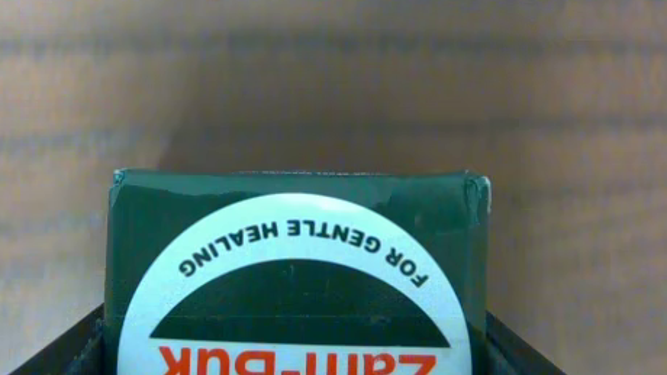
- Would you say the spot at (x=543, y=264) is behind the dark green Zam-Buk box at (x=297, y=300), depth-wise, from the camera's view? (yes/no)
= yes
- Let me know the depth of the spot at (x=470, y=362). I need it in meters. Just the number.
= 0.079
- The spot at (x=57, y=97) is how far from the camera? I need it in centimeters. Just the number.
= 9.5
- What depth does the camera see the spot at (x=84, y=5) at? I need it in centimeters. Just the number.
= 9.4
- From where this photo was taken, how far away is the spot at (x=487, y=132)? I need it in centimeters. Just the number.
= 10.3
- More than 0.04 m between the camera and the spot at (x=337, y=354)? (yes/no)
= yes
